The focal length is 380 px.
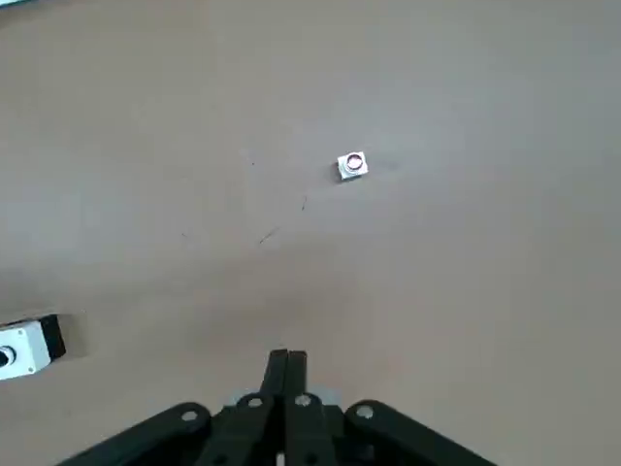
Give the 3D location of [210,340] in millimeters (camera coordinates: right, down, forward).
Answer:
(-163, 170, 602)

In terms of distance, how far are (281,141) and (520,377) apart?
52.0cm

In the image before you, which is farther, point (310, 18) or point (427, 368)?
point (427, 368)

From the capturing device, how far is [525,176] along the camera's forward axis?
55.0 centimetres

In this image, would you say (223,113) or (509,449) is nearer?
(223,113)

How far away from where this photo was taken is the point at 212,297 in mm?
594

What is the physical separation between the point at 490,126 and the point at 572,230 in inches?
7.83

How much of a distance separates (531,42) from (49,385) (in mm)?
924

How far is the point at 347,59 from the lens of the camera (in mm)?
543

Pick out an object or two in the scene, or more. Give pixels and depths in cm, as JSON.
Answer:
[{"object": "red switch", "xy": [352, 165], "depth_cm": 51.1}]

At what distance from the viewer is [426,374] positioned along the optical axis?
591mm

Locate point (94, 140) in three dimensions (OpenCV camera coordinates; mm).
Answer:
(-334, -145, 574)

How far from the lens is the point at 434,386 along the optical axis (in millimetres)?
593

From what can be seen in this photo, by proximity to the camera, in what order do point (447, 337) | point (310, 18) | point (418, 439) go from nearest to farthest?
point (418, 439) < point (310, 18) < point (447, 337)

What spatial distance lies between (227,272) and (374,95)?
1.136ft

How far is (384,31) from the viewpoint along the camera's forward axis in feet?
1.758

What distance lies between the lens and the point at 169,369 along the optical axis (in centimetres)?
61.2

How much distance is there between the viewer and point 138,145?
57.2cm
